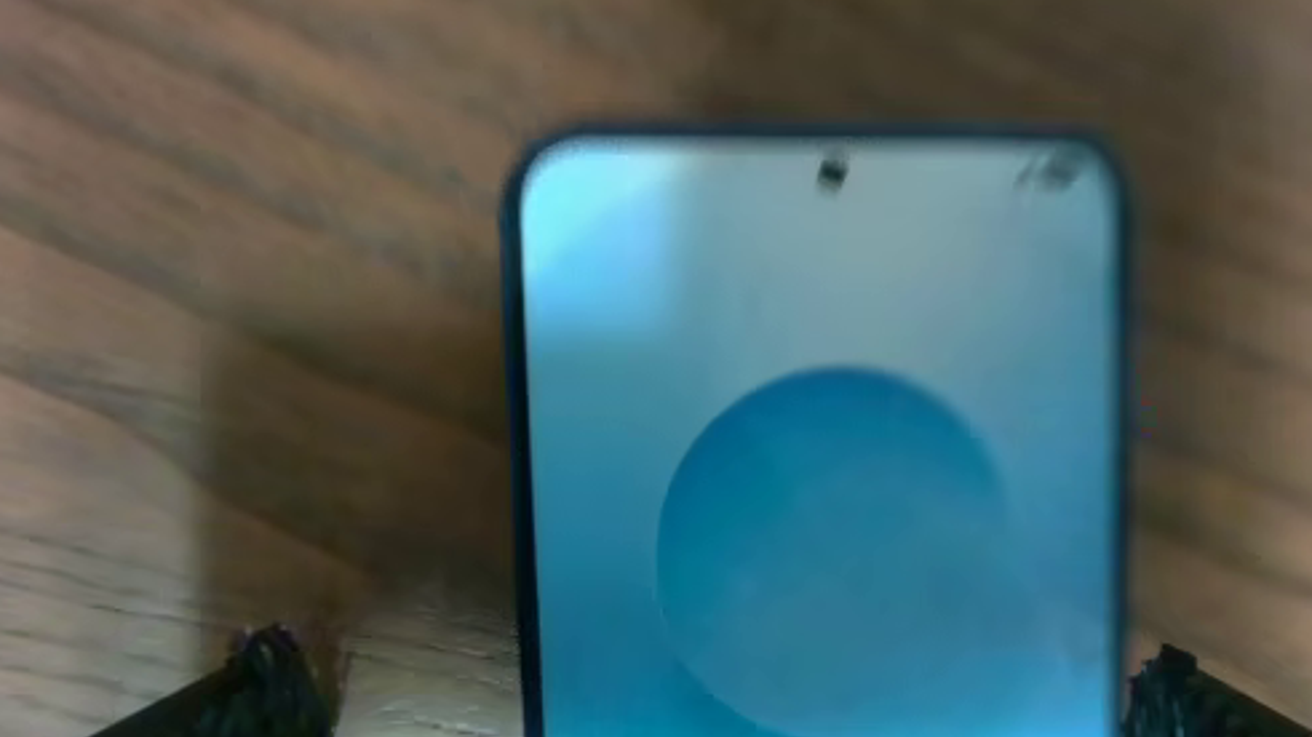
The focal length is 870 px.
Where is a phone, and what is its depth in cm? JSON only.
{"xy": [816, 300], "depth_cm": 10.0}
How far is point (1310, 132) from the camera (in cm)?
11.8
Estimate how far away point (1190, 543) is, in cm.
11.9
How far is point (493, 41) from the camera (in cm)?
10.0
